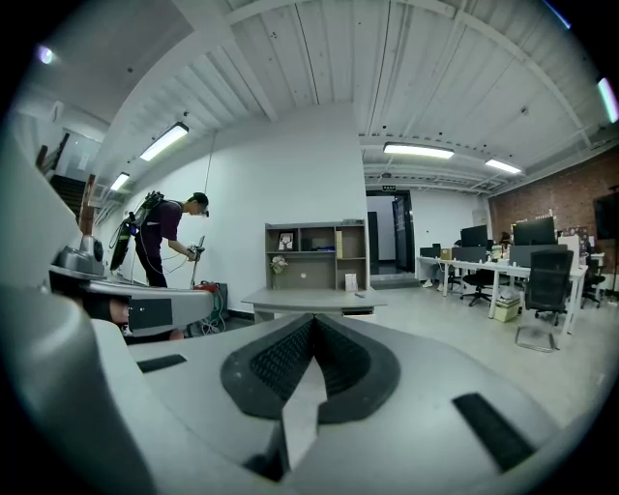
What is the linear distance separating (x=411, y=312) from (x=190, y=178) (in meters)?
4.036

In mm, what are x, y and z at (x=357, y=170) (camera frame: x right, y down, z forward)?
(435, -718, 1332)

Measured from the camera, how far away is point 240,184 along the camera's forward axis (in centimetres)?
154.6

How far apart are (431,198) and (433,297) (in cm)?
278.7

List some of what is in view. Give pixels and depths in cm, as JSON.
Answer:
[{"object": "desk", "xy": [309, 299], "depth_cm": 101.2}]

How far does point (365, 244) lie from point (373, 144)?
185.9 cm

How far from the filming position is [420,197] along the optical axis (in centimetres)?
352.2

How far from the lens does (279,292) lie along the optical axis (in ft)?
3.888

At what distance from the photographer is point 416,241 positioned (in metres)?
3.501

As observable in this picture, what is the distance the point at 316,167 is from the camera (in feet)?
4.575

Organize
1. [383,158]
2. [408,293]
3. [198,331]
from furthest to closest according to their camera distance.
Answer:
[408,293] → [383,158] → [198,331]

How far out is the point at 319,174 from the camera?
1.386 metres

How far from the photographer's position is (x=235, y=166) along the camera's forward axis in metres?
1.578

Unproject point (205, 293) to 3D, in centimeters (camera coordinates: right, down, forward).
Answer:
(-9.3, 4.4, 10.6)

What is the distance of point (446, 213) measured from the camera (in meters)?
3.328

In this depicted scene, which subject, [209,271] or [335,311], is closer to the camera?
[335,311]

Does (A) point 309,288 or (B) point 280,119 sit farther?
(B) point 280,119

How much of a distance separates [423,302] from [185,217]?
4218 millimetres
